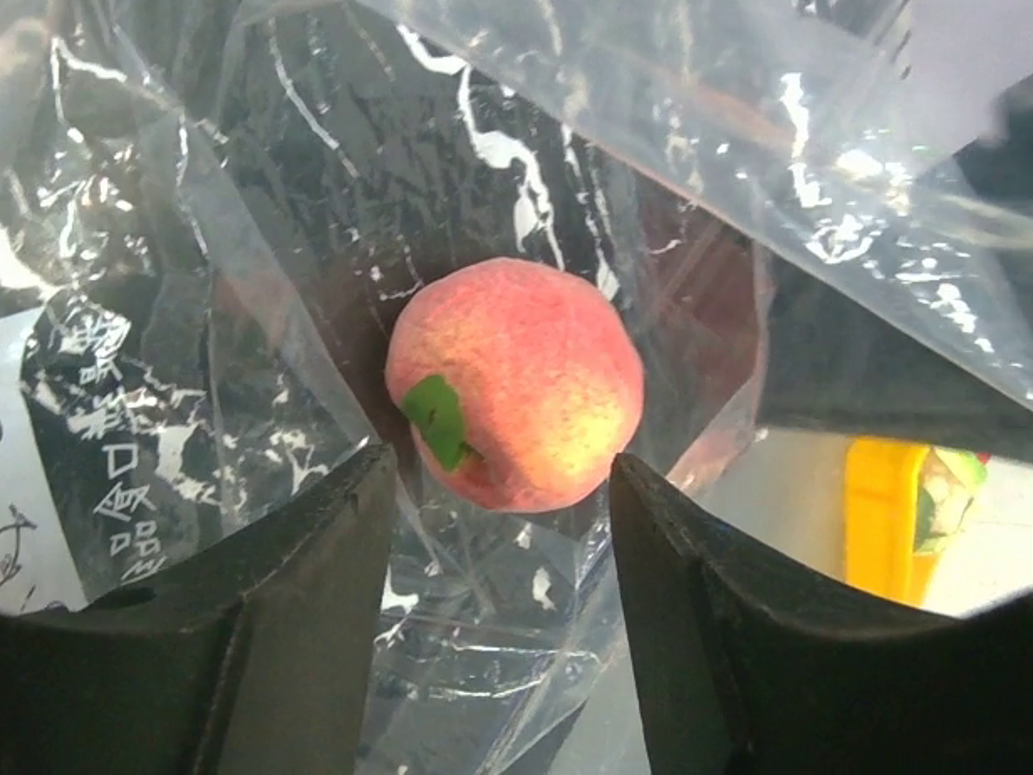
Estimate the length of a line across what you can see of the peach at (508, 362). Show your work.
Physical size ≈ 6.9 cm
Endpoints: (462, 270), (577, 500)
Size in the image = √((577 − 462)² + (500 − 270)²) = 257 px
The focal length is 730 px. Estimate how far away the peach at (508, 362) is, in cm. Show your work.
Depth = focal length × physical size / size in the image = 730 × 6.9 / 257 = 19.6 cm
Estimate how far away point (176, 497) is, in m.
0.176
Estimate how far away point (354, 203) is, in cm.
19.9
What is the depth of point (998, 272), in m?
0.174
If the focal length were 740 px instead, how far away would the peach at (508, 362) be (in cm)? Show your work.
Depth = focal length × physical size / size in the image = 740 × 6.9 / 257 = 19.9 cm
